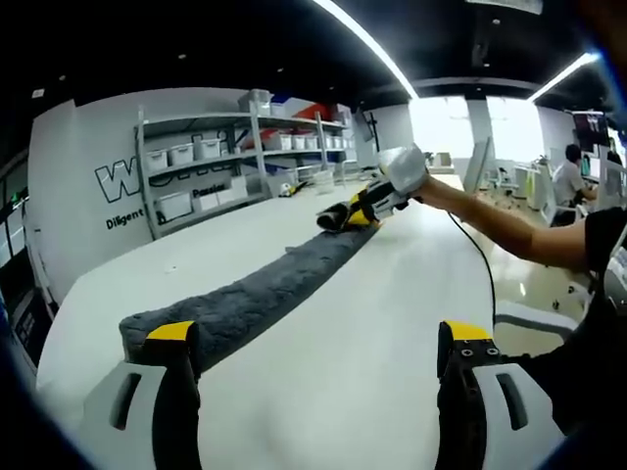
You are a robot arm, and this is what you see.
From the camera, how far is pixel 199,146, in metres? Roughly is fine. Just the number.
1.96
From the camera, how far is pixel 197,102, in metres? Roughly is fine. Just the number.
2.23
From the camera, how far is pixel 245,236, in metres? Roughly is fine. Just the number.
0.59
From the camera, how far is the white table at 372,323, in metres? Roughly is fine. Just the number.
0.20
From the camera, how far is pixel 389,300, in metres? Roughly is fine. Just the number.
0.23
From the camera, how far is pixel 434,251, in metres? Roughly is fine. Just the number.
0.32
